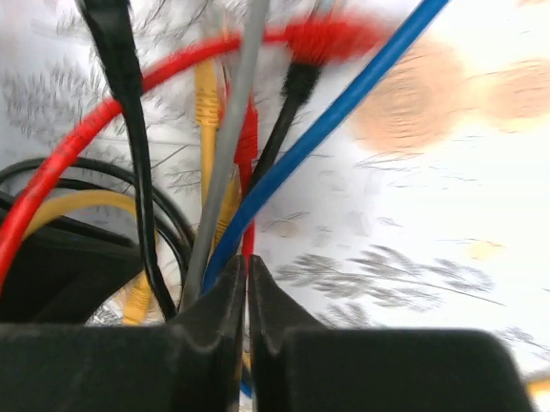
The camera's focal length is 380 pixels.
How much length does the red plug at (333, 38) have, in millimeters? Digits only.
37
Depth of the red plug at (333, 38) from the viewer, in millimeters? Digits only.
131
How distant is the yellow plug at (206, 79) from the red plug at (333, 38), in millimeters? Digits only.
51
